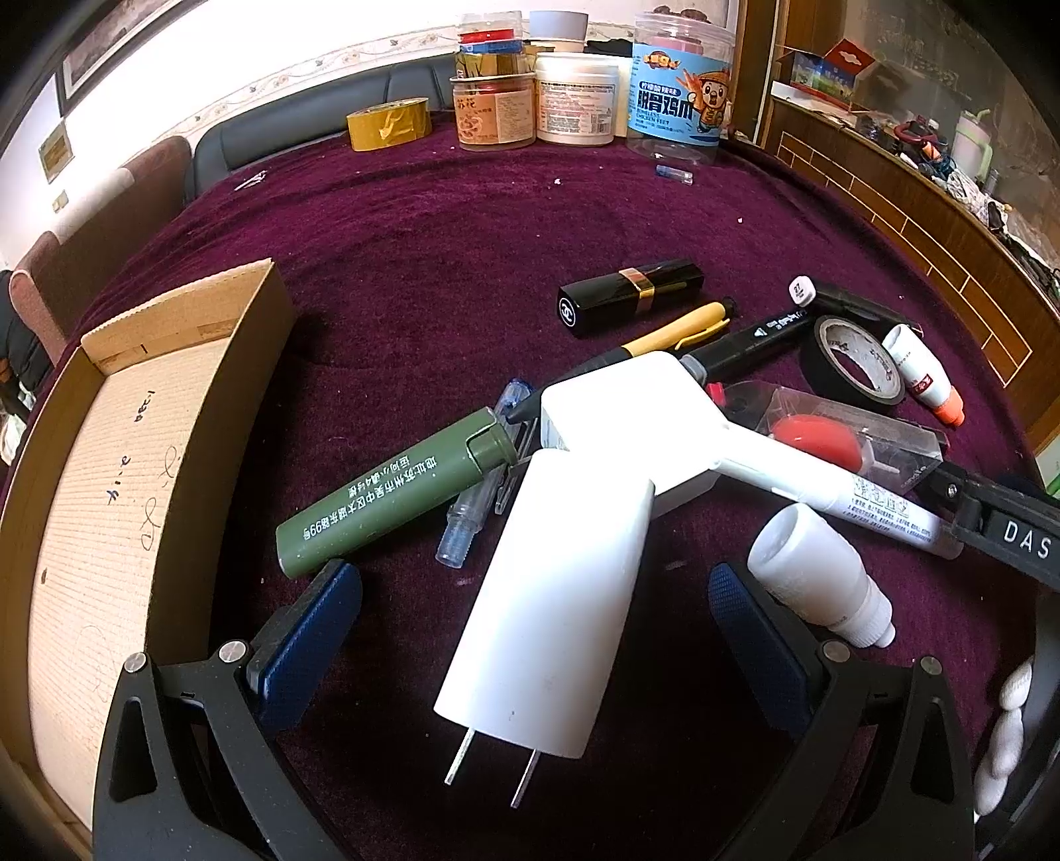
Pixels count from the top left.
Prompt: Any idea how wide the green tube is? Report lengths in meters.
Response: 0.018 m

